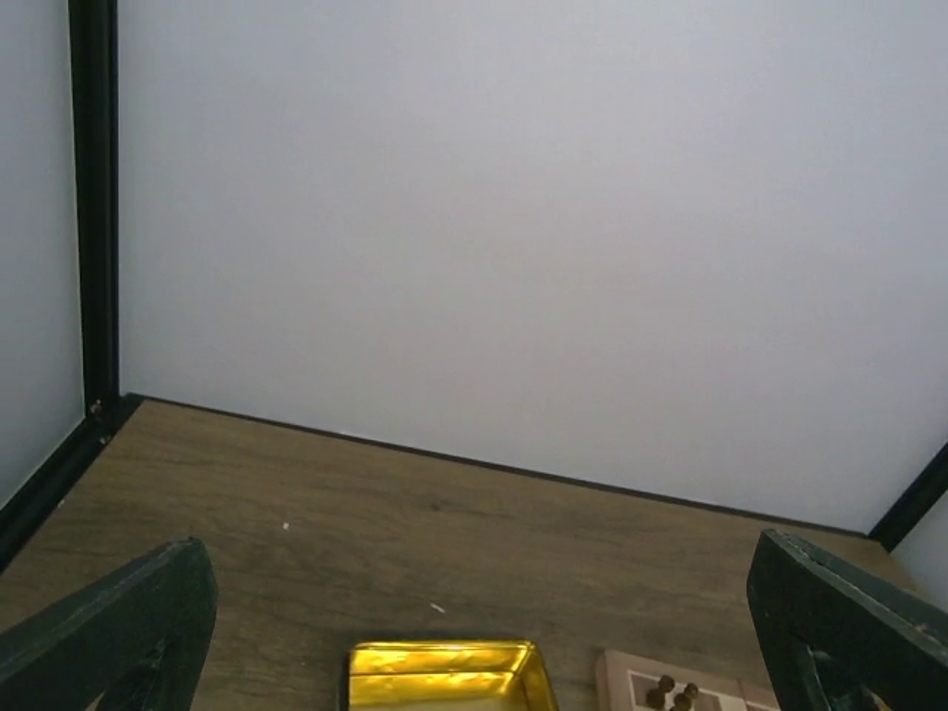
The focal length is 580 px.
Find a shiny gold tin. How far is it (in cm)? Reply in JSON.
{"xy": [482, 674], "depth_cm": 52.0}
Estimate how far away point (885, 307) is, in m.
0.758
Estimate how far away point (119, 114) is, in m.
0.591
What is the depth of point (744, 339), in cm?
76.9
